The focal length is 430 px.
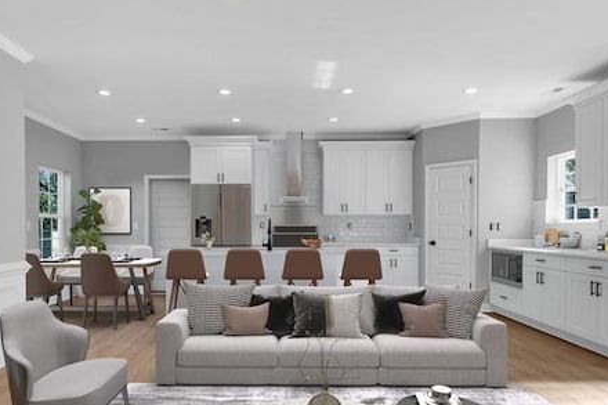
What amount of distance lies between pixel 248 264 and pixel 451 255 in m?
3.35

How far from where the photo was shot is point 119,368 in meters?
2.51

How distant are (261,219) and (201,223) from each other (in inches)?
43.8

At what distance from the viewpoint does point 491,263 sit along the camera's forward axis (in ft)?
20.2

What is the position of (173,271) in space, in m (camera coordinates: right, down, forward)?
(-1.53, 0.81, 4.80)

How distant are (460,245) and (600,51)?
2997mm

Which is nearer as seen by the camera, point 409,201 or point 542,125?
point 542,125

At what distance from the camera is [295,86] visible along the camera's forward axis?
498 cm

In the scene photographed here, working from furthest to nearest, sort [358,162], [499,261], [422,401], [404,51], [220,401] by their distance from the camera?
[358,162], [499,261], [404,51], [220,401], [422,401]

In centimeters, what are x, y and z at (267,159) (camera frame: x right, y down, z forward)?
(-65, -72, 733)

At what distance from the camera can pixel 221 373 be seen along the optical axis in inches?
122

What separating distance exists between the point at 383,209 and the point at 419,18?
164 inches

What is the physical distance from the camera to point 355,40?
12.5ft

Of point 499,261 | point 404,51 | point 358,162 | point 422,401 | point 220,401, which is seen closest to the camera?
point 422,401

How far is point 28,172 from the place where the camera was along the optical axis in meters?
5.85

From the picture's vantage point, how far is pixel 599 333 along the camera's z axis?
13.6 ft

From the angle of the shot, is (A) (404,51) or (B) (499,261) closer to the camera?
(A) (404,51)

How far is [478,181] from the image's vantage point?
247 inches

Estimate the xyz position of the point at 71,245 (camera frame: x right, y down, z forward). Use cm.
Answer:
(-402, 74, 700)

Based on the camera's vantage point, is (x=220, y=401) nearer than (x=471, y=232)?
Yes

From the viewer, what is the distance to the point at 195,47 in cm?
381

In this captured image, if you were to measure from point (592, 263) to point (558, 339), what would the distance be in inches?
41.1

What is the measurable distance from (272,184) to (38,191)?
3.68m
